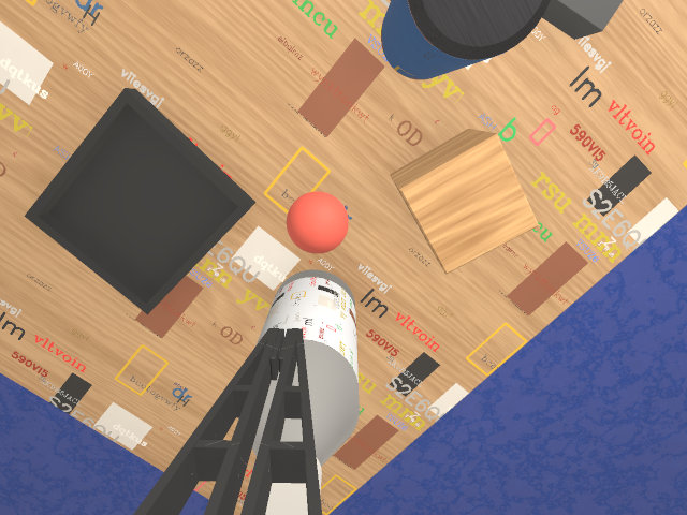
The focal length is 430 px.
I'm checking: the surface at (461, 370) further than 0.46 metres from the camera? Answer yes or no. No
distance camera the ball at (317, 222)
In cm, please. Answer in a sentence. From the lens, the ball at (317, 222) is about 27.3 centimetres away.
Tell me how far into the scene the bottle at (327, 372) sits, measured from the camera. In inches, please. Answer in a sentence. Along the camera's viewing axis, the bottle at (327, 372) is 8.4 inches out.
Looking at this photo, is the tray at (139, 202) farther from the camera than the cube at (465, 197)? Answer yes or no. Yes
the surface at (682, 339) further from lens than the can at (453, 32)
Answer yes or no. Yes
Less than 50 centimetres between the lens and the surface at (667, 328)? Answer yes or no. No
